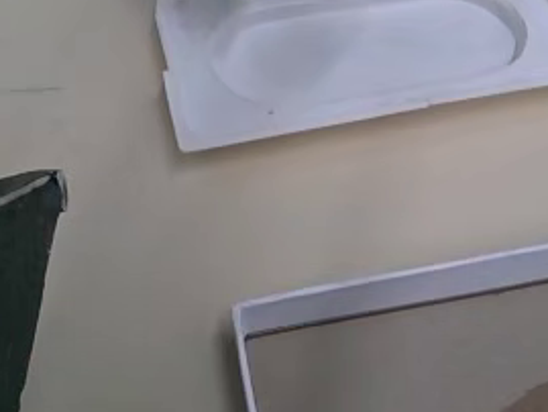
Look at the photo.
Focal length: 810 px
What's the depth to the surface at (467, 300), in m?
The distance from the camera to the surface at (467, 300) is 0.258 meters.
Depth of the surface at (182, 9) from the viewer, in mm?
The distance between the lens and the surface at (182, 9) is 340 millimeters.
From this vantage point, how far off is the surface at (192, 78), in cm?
The distance between the lens and the surface at (192, 78) is 32.1 centimeters.
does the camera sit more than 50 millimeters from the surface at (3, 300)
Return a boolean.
True
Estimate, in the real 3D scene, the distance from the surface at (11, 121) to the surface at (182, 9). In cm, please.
Taking depth into account, the surface at (11, 121) and the surface at (182, 9) are 8.5 centimeters apart.
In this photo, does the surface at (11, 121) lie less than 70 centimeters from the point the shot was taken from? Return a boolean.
True
